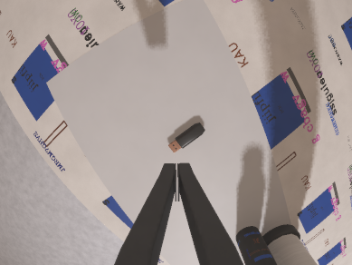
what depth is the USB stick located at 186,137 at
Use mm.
Around 239 millimeters.
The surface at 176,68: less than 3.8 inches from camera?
No
